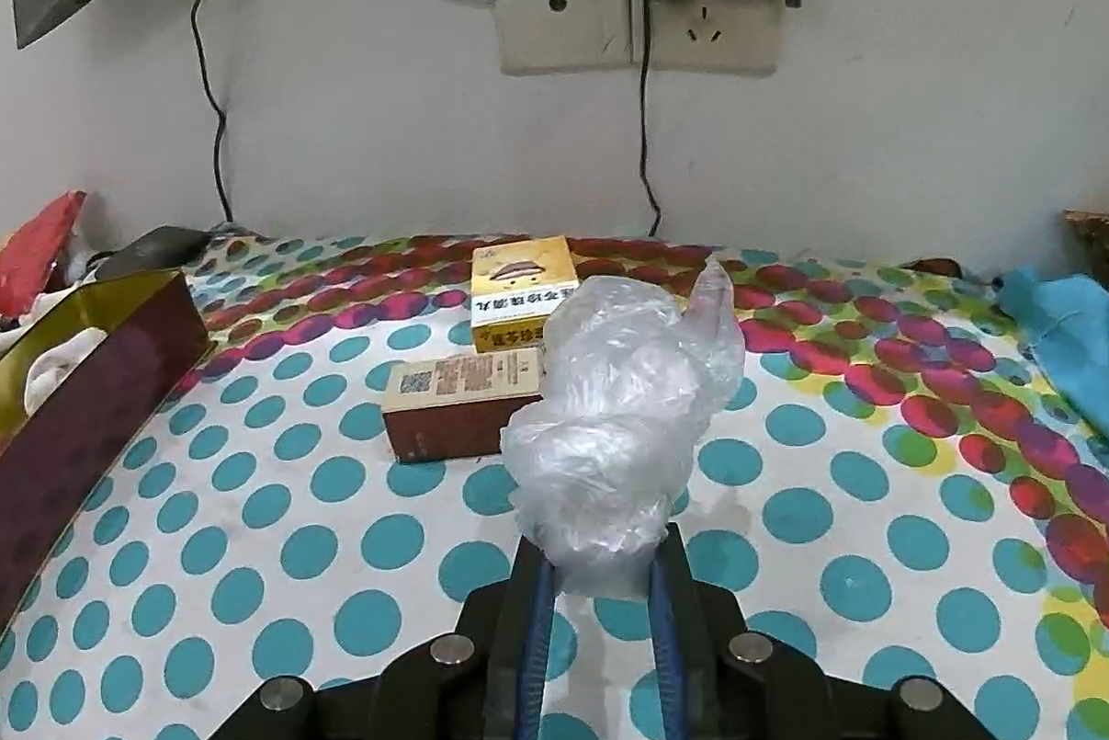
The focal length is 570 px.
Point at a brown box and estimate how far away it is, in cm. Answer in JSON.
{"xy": [446, 408], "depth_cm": 20.0}
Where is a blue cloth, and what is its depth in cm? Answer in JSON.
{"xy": [1073, 325], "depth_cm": 22.1}
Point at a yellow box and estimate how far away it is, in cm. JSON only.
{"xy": [522, 279], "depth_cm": 26.6}
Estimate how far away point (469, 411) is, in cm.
20.2
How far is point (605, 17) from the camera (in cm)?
27.8
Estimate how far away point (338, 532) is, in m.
0.188
